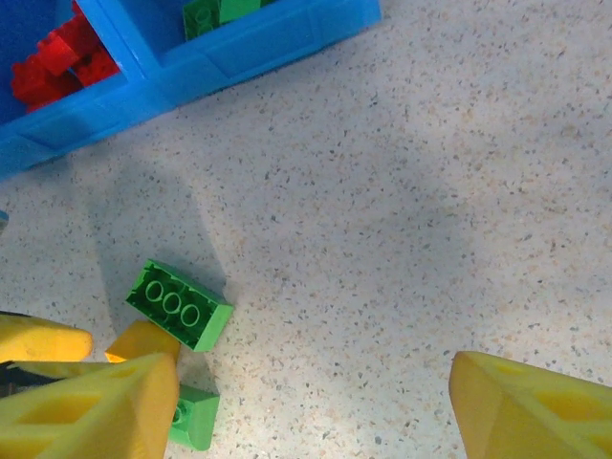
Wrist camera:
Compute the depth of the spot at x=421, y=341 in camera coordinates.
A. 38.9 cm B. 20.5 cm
B

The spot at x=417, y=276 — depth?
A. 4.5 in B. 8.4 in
B

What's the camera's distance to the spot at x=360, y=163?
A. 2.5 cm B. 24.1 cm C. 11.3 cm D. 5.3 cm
B

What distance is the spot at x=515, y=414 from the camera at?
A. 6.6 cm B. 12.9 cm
A

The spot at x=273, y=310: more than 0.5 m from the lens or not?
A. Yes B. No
B

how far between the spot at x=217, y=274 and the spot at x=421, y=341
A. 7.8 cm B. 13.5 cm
B

